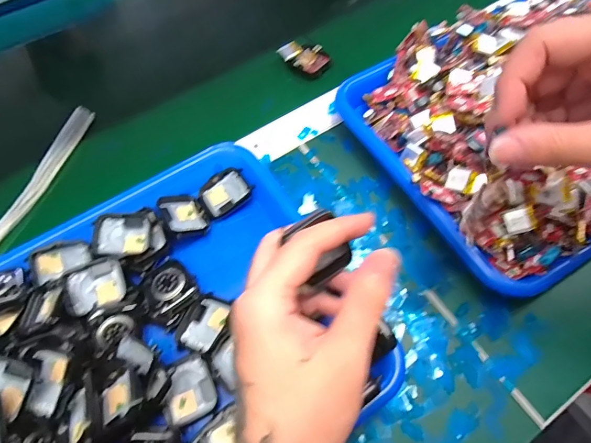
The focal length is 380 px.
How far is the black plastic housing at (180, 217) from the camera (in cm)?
33.1
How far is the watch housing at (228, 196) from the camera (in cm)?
34.6
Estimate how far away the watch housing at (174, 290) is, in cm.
30.3
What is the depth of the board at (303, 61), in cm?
43.5
